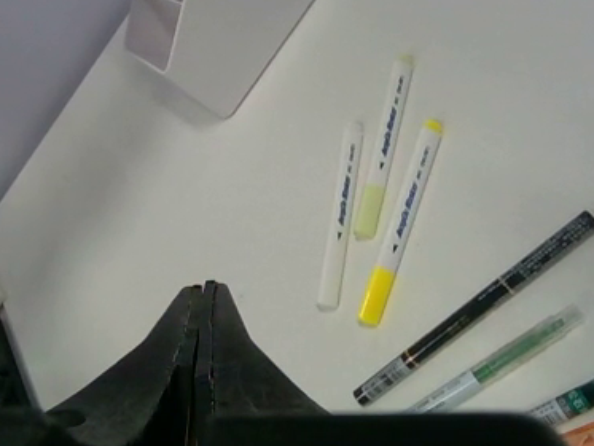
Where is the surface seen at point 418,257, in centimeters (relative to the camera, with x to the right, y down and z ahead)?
(6.3, 1.8, 34.3)

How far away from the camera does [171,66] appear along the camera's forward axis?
0.45 meters

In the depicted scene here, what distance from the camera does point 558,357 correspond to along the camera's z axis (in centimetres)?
28.1

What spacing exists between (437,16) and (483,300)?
19.5 cm

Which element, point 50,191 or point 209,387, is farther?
point 50,191

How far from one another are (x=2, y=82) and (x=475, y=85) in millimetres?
549

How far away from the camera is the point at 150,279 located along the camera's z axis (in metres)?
0.48

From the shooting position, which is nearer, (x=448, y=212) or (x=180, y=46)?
(x=448, y=212)

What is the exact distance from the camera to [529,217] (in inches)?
12.41

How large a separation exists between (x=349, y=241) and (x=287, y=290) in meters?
0.05

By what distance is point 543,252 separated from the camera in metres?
0.30

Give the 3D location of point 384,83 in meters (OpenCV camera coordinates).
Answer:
(0.055, -0.090, 0.412)

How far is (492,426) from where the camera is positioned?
0.04 m

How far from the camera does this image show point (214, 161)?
0.49 meters

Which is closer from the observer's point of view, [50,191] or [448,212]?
[448,212]

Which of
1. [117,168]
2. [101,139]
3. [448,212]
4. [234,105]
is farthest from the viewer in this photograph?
[101,139]

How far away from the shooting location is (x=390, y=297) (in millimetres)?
343

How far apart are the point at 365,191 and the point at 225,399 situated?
309 mm

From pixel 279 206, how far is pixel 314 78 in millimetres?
101

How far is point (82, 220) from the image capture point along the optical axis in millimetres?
580

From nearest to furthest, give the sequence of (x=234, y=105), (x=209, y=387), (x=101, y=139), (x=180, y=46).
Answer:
(x=209, y=387)
(x=180, y=46)
(x=234, y=105)
(x=101, y=139)

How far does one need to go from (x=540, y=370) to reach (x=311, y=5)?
1.084 ft

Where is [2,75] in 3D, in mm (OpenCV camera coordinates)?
(-336, -169, 684)
